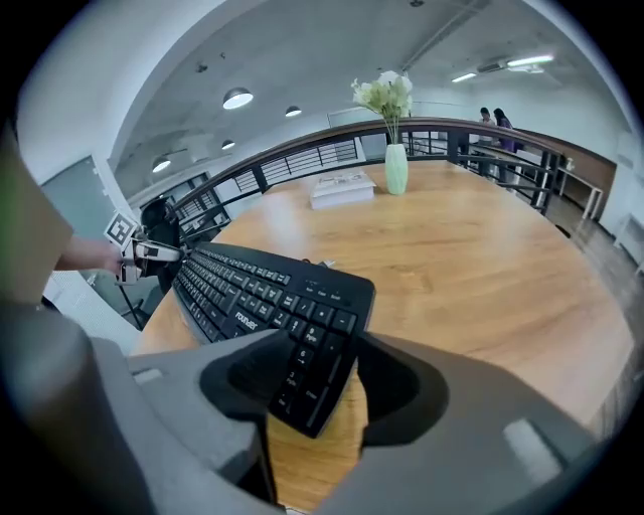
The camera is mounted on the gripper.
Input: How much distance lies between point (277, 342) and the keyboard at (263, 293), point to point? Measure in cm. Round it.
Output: 9cm
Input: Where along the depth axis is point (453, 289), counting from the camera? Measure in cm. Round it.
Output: 15cm
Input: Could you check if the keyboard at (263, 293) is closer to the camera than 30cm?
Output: yes
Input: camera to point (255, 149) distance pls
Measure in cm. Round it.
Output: 486cm
